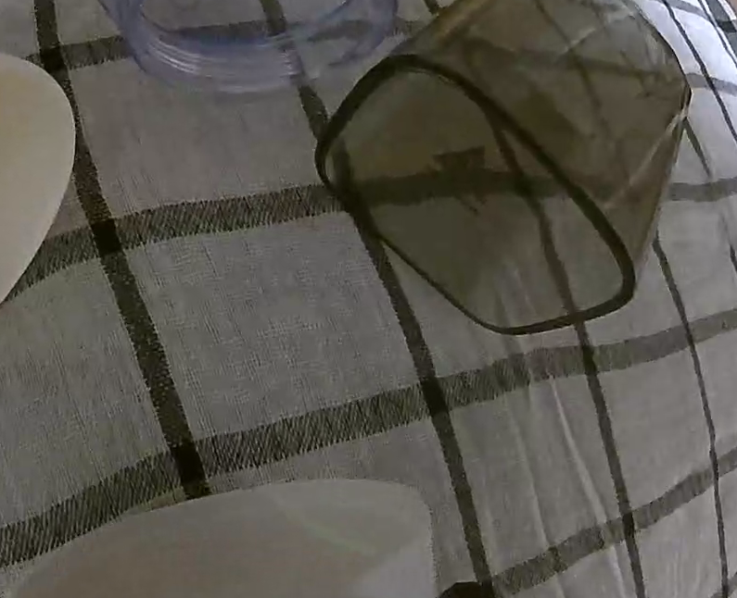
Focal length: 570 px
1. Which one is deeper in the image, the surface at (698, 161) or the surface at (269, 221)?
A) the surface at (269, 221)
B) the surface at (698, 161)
B
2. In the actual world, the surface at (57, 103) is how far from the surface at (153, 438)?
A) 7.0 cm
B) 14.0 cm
A
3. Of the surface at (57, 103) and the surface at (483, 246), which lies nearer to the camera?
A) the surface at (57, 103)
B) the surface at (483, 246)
A
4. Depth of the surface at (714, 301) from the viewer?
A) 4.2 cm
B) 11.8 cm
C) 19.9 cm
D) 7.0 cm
C
